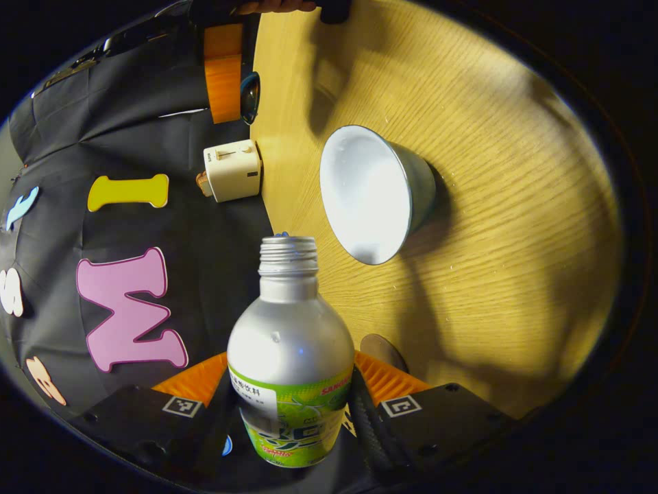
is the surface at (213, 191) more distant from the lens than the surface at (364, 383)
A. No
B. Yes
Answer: B.
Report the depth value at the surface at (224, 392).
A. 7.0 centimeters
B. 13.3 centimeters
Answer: A.
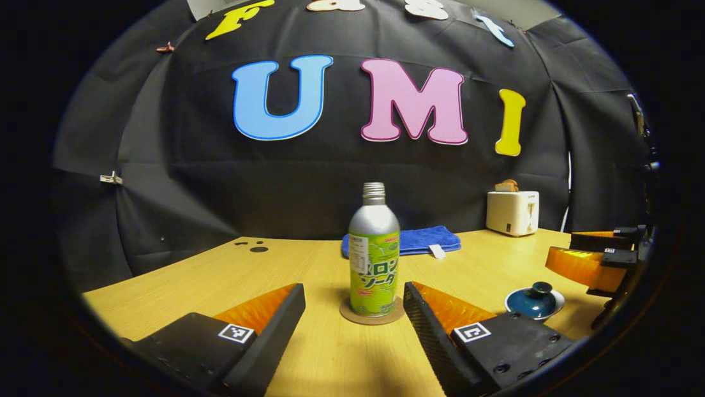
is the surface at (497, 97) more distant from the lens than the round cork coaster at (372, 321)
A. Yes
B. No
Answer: A.
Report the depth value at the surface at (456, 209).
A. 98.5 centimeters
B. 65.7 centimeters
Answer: B.
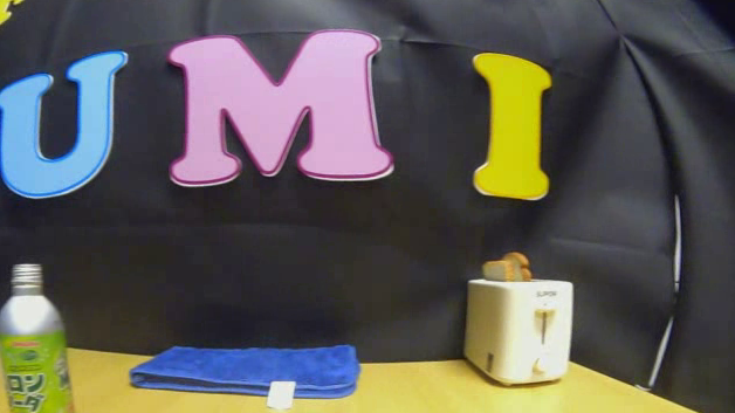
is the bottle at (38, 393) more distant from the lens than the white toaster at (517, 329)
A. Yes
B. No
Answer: B.
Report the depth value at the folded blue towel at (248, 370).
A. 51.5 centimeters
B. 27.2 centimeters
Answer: A.
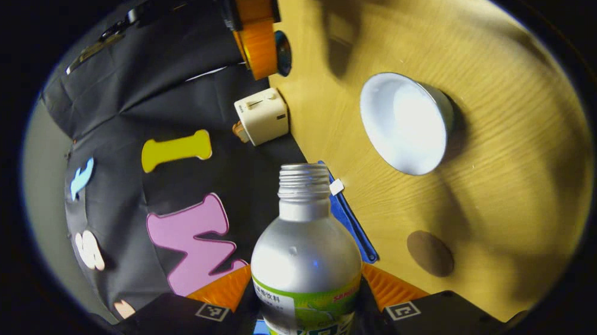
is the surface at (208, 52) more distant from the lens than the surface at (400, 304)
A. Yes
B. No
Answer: A.
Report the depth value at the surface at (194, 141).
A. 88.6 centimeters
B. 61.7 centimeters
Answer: B.
